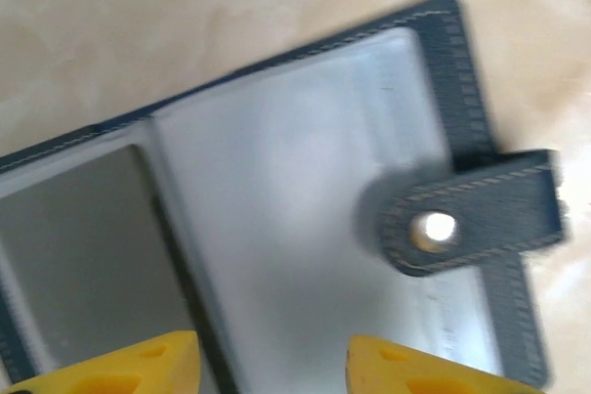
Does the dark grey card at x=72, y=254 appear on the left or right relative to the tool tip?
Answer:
My answer: left.
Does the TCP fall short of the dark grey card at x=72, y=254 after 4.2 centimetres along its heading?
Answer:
no
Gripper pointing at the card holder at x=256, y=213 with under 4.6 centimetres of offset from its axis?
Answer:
yes
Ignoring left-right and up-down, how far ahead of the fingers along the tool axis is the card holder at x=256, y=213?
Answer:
1.1 inches.
